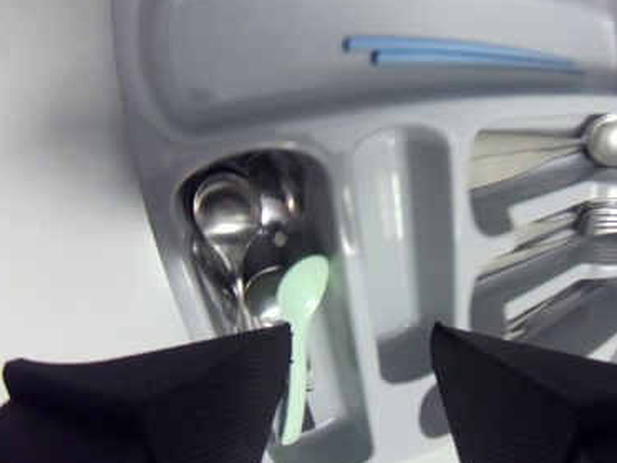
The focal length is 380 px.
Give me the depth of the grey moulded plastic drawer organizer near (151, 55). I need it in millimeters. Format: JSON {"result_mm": 127}
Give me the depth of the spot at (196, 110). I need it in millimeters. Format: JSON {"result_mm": 148}
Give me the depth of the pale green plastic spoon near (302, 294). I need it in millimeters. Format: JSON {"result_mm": 163}
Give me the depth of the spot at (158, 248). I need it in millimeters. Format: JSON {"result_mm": 132}
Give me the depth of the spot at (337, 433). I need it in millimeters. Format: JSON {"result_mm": 213}
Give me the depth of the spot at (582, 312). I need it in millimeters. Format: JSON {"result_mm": 259}
